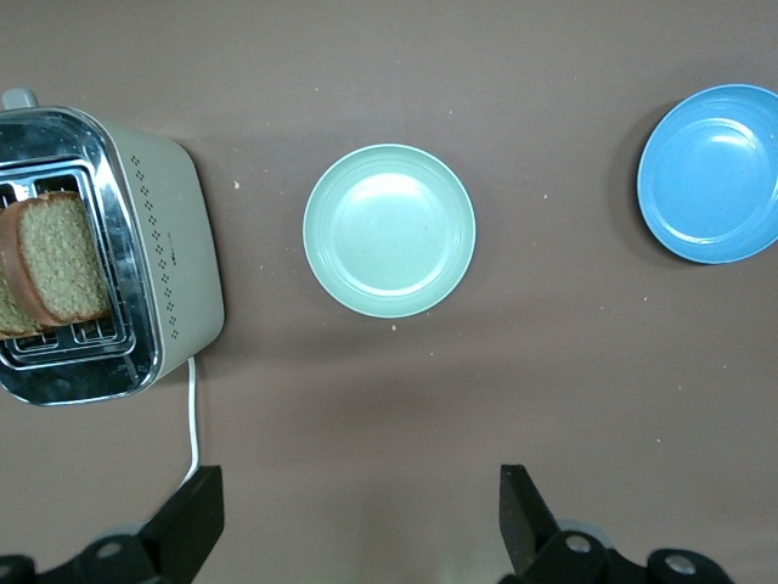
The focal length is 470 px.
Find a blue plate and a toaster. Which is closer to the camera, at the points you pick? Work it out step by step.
Blue plate: at (709, 163), depth ≈ 53.7 cm
Toaster: at (134, 177), depth ≈ 40.4 cm
Compare the depths: 40.4 < 53.7
Closer to the camera: toaster
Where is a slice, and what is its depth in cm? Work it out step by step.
Position in the image: (55, 279)
Edges: (32, 198), (67, 323)
Size in the image = sqrt((67 - 32)^2 + (323 - 198)^2) = 130 px
Real size ≈ 9.9 cm
Depth = focal length * real size / size in the image = 470 * 9.9 / 130 = 35.8 cm
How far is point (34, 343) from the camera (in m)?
0.404
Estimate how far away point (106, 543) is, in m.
0.104
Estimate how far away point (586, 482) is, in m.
0.622
